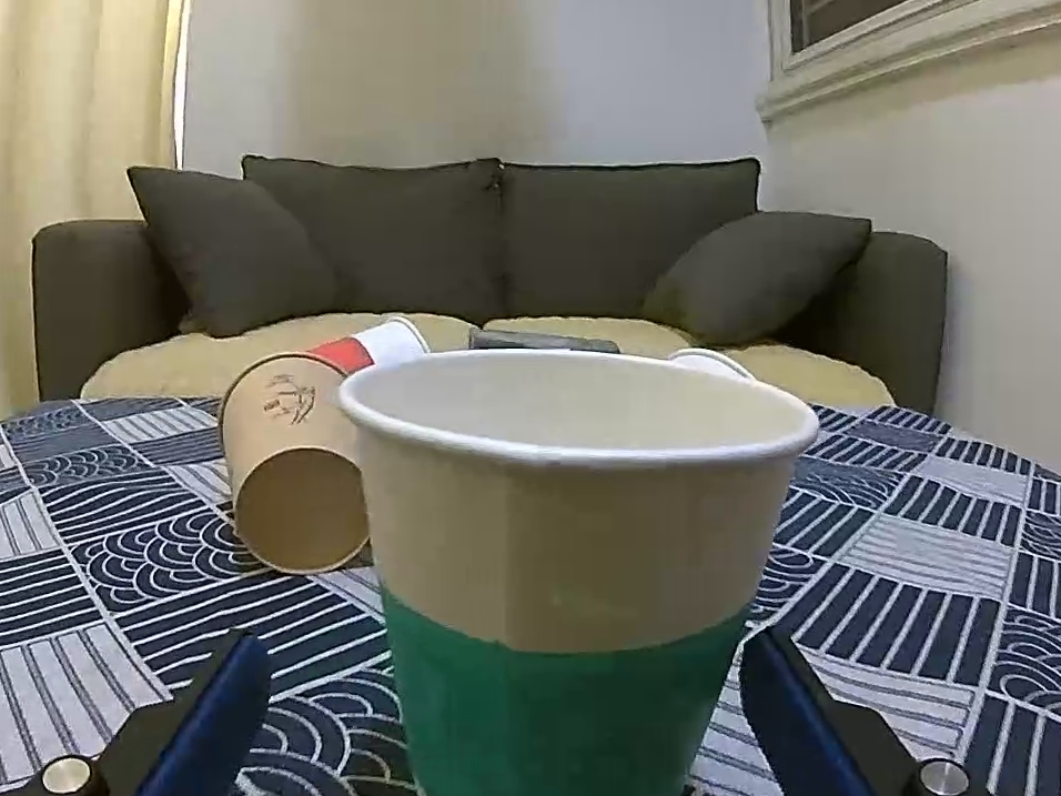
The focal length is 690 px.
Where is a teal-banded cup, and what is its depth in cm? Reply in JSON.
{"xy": [571, 512], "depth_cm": 7.7}
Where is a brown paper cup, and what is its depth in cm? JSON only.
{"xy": [286, 432], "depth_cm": 23.2}
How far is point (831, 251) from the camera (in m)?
0.91
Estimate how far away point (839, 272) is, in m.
0.93
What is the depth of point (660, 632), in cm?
8.6
